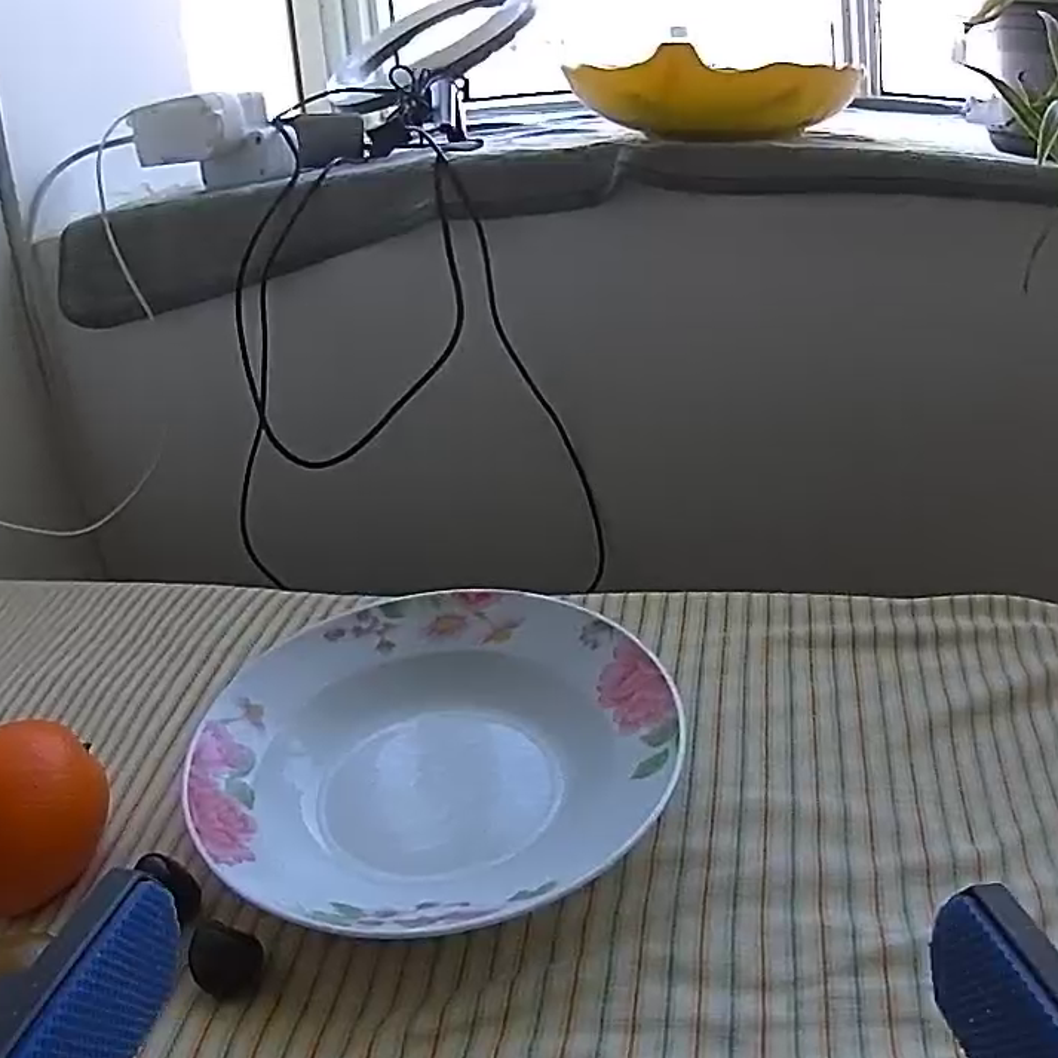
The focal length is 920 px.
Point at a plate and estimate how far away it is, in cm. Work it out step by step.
Position in the image: (431, 763)
Edge pixels: (184, 805), (684, 722)
Size in pixels = sqrt((684 - 184)^2 + (805 - 722)^2) = 507 px
Real size: about 17.2 cm
Depth = focal length * real size / size in pixels = 920 * 17.2 / 507 = 31.2 cm
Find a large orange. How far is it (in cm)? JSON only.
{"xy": [18, 810], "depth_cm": 27.0}
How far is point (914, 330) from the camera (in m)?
0.50
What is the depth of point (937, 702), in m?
0.34
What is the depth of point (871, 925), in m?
0.26
